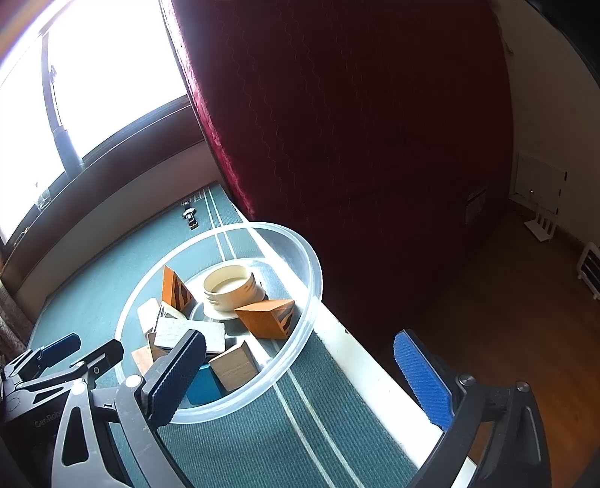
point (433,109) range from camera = 42.8 cm
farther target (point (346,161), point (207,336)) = point (346,161)
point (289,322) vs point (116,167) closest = point (289,322)
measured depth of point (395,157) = 44.9 cm
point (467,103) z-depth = 46.8 cm
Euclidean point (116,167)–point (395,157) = 70.5 cm
